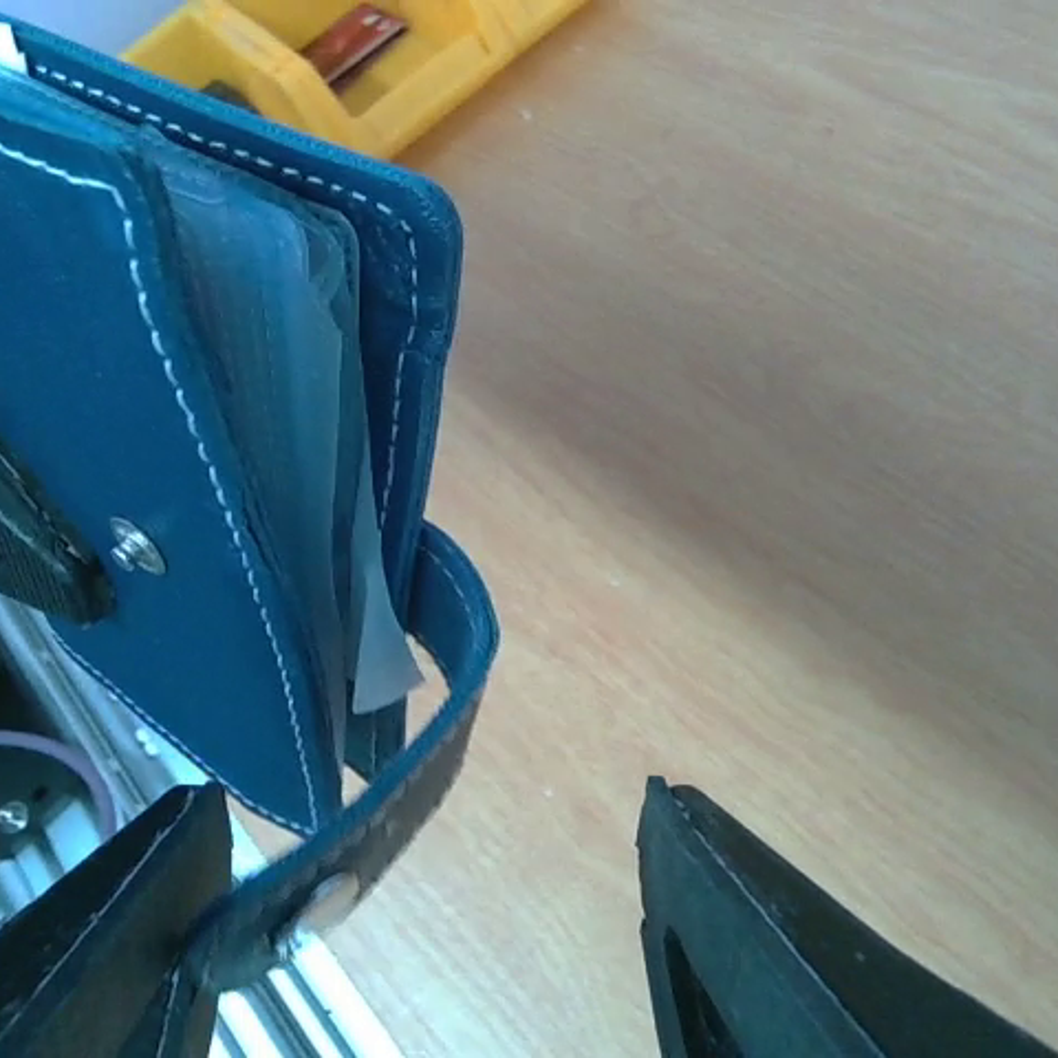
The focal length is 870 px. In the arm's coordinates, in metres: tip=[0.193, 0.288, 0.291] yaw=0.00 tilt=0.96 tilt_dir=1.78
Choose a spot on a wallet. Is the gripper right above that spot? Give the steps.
Wallet: pixel (186, 303)
Where the gripper would land: (433, 829)
Gap right in the picture ≈ -0.008 m
Gap up in the picture ≈ 0.035 m
Picture right, in the arm's axes = (cos(yaw), sin(yaw)) = (cos(0.00), sin(0.00)) = (1.000, 0.000)
Picture up, in the arm's axes = (-sin(yaw), cos(yaw)) = (0.000, 1.000)
Move = gap right × picture right + gap up × picture up = -0.008 × (1.000, 0.000) + 0.035 × (0.000, 1.000) = (-0.008, 0.035) m
Goal = tip + move = (0.193, 0.288) + (-0.008, 0.035) = (0.185, 0.323) m
Distance to move = √((-0.008)² + 0.035²) = 0.036 m
Lined up (within 0.02 m)? 0.036 ≥ 0.02, so no
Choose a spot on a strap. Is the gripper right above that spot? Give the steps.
Strap: pixel (245, 931)
Where the gripper would land: (433, 829)
Gap right in the picture ≈ -0.017 m
Gap up in the picture ≈ -0.011 m
Picture right, in the arm's axes = (cos(yaw), sin(yaw)) = (cos(0.00), sin(0.00)) = (1.000, 0.000)
Picture up, in the arm's axes = (-sin(yaw), cos(yaw)) = (0.000, 1.000)
Move = gap right × picture right + gap up × picture up = -0.017 × (1.000, 0.000) + (-0.011) × (0.000, 1.000) = (-0.017, -0.011) m
Goal = tip + move = (0.193, 0.288) + (-0.017, -0.011) = (0.176, 0.277) m
Distance to move = √((-0.017)² + (-0.011)²) = 0.02025 m
Lined up (within 0.02 m)? 0.02025 ≥ 0.02, so no
